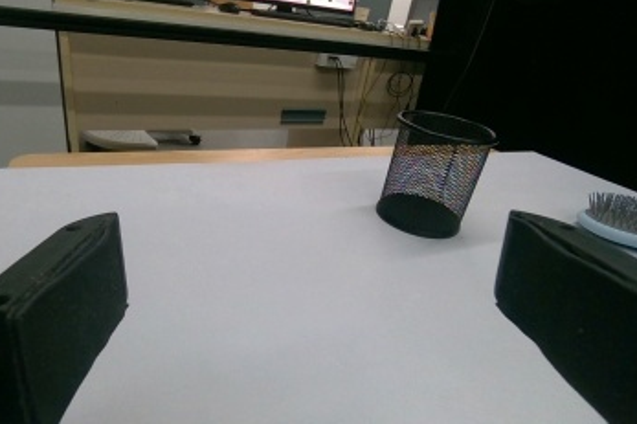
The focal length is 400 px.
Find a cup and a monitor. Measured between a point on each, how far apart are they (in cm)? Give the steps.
Cup: pixel (443, 145), depth ≈ 33.2 cm
Monitor: pixel (333, 4), depth ≈ 181.0 cm
Difference across the image ≈ 87.4 cm
Depth difference = 181.0 - 33.2 = 147.8 cm
Distance = √(difference across the image² + depth difference²) = √(87.4² + 147.8²) = 171.7 cm
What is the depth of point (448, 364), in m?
0.23
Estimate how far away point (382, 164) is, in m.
0.54
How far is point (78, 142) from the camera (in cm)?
138.5
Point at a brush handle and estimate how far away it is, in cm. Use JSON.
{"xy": [625, 237], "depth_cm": 40.7}
